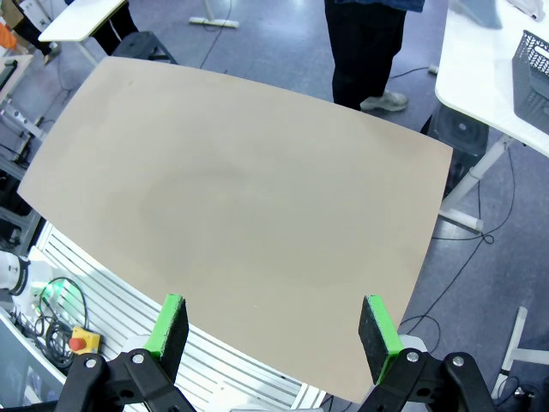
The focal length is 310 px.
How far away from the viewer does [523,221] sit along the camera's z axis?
1356 mm

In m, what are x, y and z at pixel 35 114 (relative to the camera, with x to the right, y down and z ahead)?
(-2.335, -0.944, 2.266)

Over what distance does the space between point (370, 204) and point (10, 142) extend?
10.953 feet

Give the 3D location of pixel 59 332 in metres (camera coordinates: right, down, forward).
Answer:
(-0.680, 0.380, 0.757)

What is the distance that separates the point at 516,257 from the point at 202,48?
253.5cm

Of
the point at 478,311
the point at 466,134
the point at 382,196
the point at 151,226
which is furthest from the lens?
the point at 478,311

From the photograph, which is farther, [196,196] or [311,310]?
[196,196]

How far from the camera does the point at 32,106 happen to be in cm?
232.8

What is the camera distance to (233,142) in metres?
0.73

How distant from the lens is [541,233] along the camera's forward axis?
51.65 inches

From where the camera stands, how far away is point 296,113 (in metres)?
0.73

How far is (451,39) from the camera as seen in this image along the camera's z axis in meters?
0.77

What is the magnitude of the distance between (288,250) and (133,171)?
1.486 ft

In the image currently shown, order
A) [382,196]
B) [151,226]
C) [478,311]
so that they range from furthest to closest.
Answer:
[478,311] > [151,226] > [382,196]

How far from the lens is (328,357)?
0.54 meters

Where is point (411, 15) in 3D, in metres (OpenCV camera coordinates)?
(1.105, -1.601, 2.002)

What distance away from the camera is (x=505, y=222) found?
4.511ft

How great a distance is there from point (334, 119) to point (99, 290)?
80.6cm

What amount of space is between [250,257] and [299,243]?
105 millimetres

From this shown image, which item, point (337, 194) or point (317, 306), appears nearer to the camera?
point (317, 306)

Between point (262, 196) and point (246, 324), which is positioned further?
point (262, 196)

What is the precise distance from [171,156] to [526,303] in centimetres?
178.4

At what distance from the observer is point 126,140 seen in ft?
2.58
